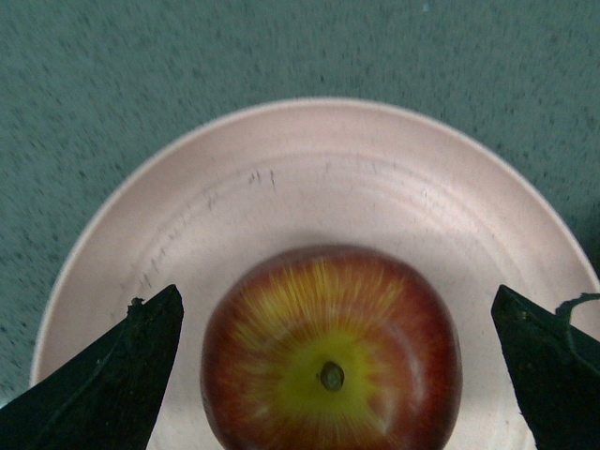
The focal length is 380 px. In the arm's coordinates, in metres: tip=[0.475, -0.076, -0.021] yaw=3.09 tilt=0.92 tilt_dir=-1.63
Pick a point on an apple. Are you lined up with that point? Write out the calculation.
Apple: at (330, 352)
Spot straight below the gripper: (337, 298)
Gap right in the image ~ -0.002 m
Gap up in the image ~ -0.015 m
Image right, in the arm's axes = (cos(yaw), sin(yaw)) = (cos(3.09), sin(3.09)) = (-0.999, 0.052)
Image up, in the arm's axes = (-sin(yaw), cos(yaw)) = (-0.052, -0.999)
Move = gap right * image right + gap up * image up = -0.002 * (-0.999, 0.052) + (-0.015) * (-0.052, -0.999) = (0.003, 0.015) m
Goal = tip + move = (0.475, -0.076) + (0.003, 0.015) = (0.478, -0.061) m
Distance to move = sqrt(0.003**2 + 0.015**2) = 0.015 m
Lined up (within 0.02 m)? 0.015 < 0.02, so yes
